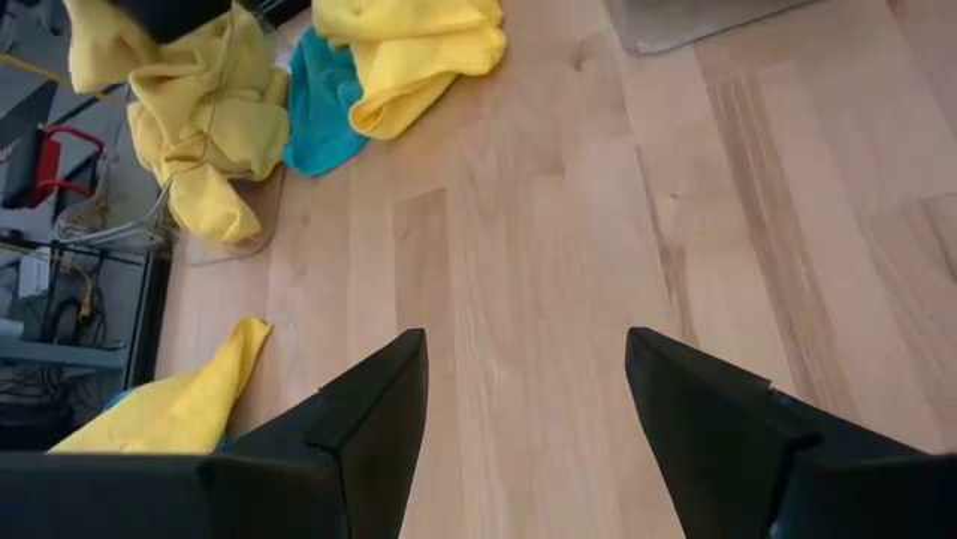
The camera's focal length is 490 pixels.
[INFO] the yellow towel @ (198, 75) lateral side relative to the gripper: Left.
[INFO] depth reading for the yellow towel @ (198, 75): 414 millimetres.
[INFO] the turquoise cloth @ (323, 144) lateral side relative to the gripper: Left.
[INFO] gripper lateral delta to the yellow cloth @ (168, 418): Left by 254 millimetres.
[INFO] remaining end effector advance to the yellow cloth @ (168, 418): 214 millimetres.
